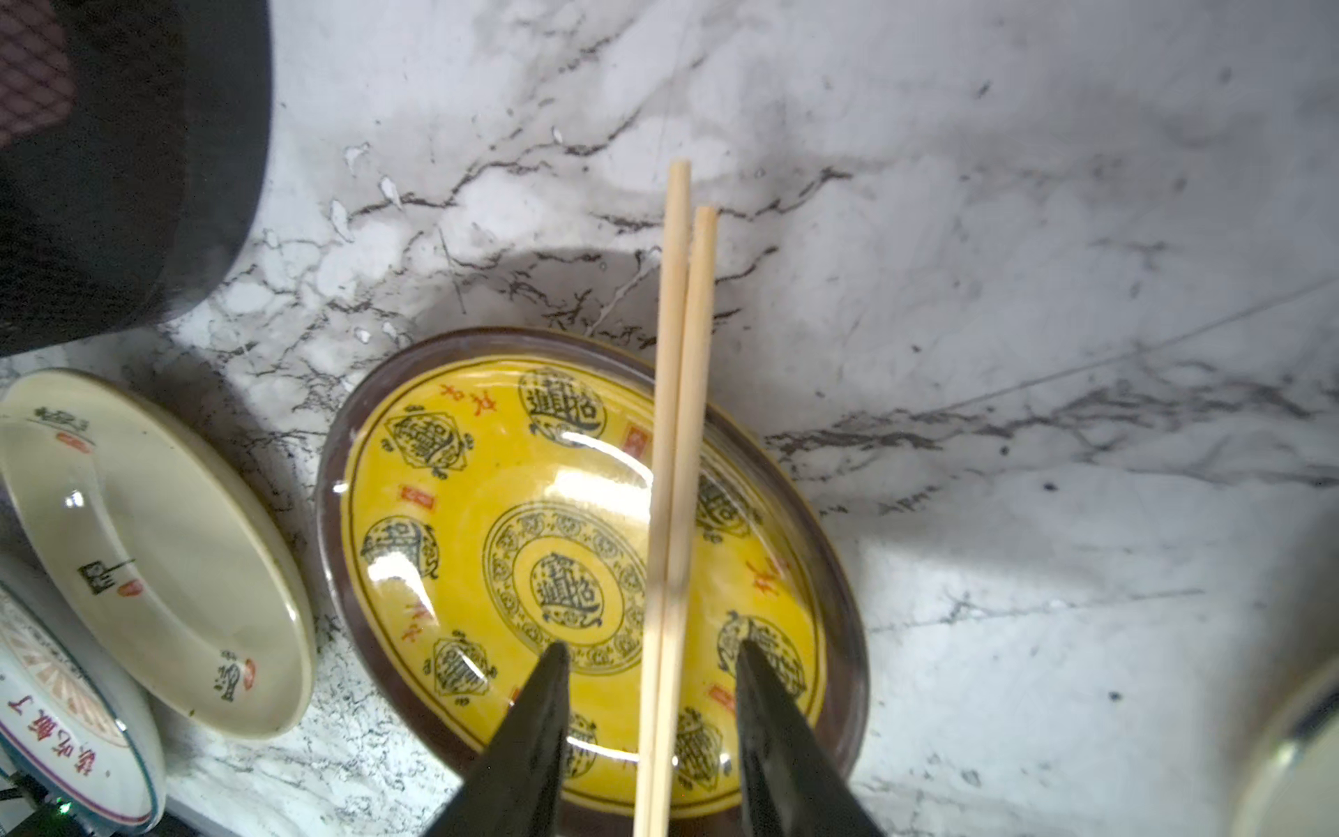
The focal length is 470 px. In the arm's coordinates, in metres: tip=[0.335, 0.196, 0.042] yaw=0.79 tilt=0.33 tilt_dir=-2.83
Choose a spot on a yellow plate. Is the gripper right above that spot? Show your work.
Yellow plate: pixel (471, 471)
Where the gripper would land: (658, 664)
Gap right in the image ≈ -0.063 m
Gap up in the image ≈ 0.021 m
Image right, in the arm's axes = (cos(yaw), sin(yaw)) = (cos(0.79), sin(0.79)) = (0.704, 0.710)
Image up, in the arm's axes = (-sin(yaw), cos(yaw)) = (-0.710, 0.704)
Move = gap right × image right + gap up × image up = -0.063 × (0.704, 0.710) + 0.021 × (-0.710, 0.704) = (-0.059, -0.030) m
Goal = tip + move = (0.335, 0.196) + (-0.059, -0.030) = (0.276, 0.166) m
Length of the move = √((-0.059)² + (-0.030)²) = 0.066 m
Lined up (within 0.02 m)? 0.066 ≥ 0.02, so no
